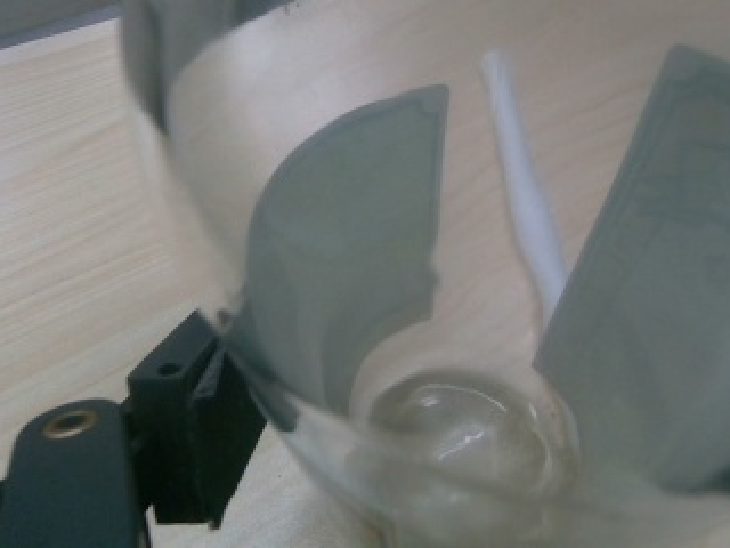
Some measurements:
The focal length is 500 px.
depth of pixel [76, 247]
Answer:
19.9 centimetres, roughly.
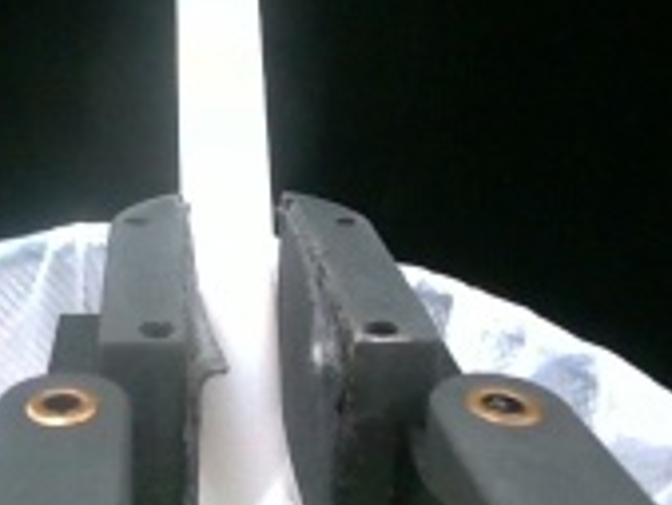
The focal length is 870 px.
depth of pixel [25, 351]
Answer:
27.4 centimetres, roughly.
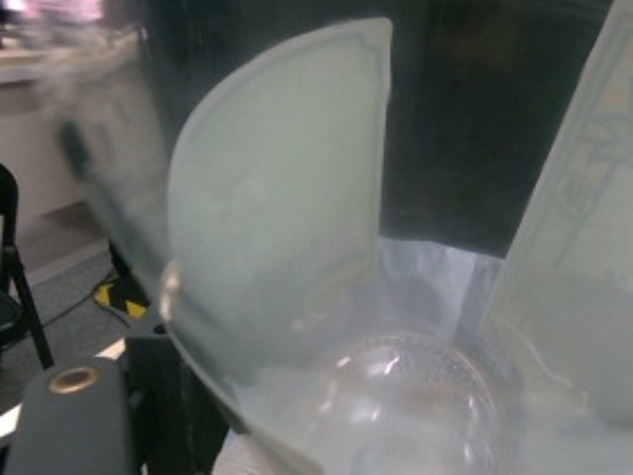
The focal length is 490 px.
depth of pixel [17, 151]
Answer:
166.6 centimetres, roughly.
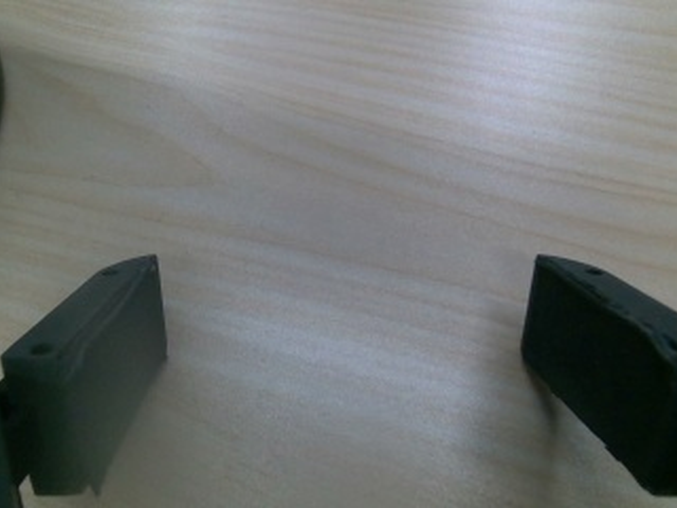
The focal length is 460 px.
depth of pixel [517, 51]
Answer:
17.4 centimetres, roughly.
